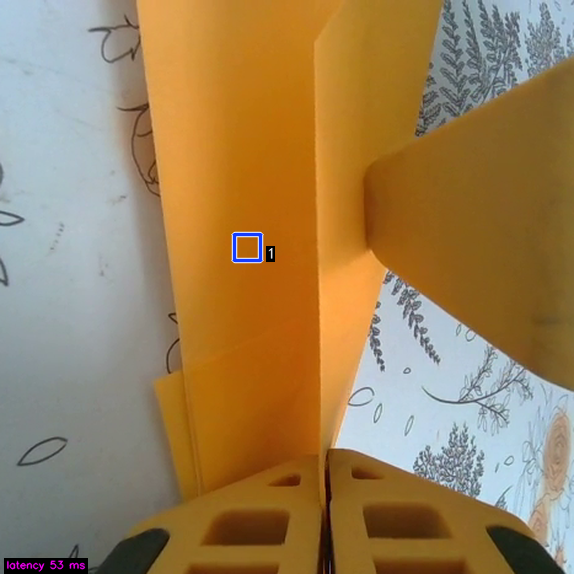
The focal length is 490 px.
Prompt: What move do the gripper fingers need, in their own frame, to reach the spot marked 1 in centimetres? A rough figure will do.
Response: left: 1, up: 4, forward: 1

